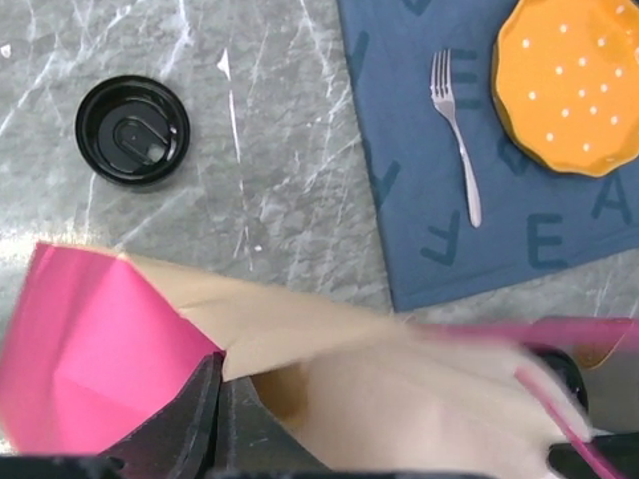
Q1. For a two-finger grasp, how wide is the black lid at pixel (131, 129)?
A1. To grasp the black lid at pixel (131, 129), the gripper must open about 8.8 cm.

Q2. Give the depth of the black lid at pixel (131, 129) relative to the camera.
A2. The distance from the camera to the black lid at pixel (131, 129) is 42.4 cm.

